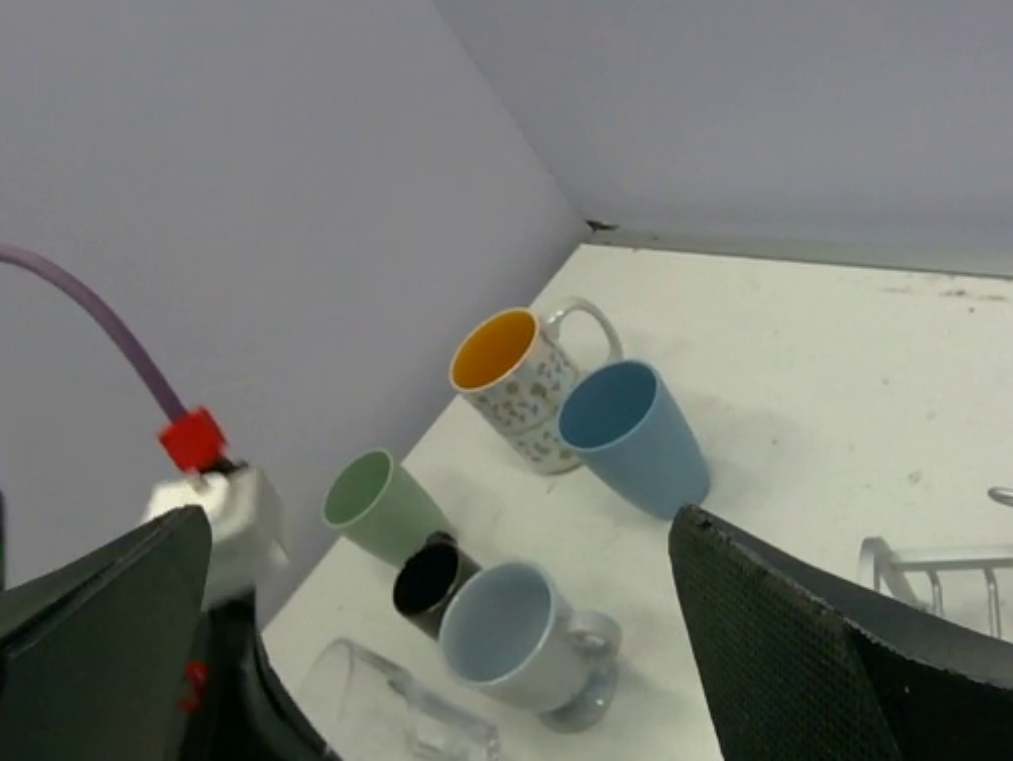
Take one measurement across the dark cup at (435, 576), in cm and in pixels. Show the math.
Physical size ≈ 6.3 cm
Endpoints: (408, 620), (456, 545)
Apparent size = √((456 - 408)² + (620 - 545)²) = 89 px
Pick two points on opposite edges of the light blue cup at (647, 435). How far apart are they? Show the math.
Physical size ≈ 6.9 cm
Endpoints: (591, 470), (682, 414)
Apparent size = √((682 - 591)² + (470 - 414)²) = 107 px
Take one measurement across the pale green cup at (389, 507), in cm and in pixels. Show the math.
Physical size ≈ 7.1 cm
Endpoints: (355, 542), (417, 480)
Apparent size = √((417 - 355)² + (542 - 480)²) = 88 px
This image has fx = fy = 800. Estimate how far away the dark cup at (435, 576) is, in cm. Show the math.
Depth = focal length × physical size / apparent size = 800 × 6.3 / 89 = 56.6 cm
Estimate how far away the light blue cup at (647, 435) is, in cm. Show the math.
Depth = focal length × physical size / apparent size = 800 × 6.9 / 107 = 51.6 cm
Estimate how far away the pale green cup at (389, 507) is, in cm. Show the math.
Depth = focal length × physical size / apparent size = 800 × 7.1 / 88 = 64.5 cm
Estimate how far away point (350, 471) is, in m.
0.69
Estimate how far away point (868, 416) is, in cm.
52.0
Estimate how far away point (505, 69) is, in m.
0.80
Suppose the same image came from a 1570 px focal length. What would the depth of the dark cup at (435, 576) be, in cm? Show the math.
Depth = focal length × physical size / apparent size = 1570 × 6.3 / 89 = 111.1 cm
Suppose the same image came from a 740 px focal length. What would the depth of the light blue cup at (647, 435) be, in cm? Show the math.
Depth = focal length × physical size / apparent size = 740 × 6.9 / 107 = 47.7 cm
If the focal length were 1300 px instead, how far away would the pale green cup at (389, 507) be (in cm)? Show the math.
Depth = focal length × physical size / apparent size = 1300 × 7.1 / 88 = 104.9 cm
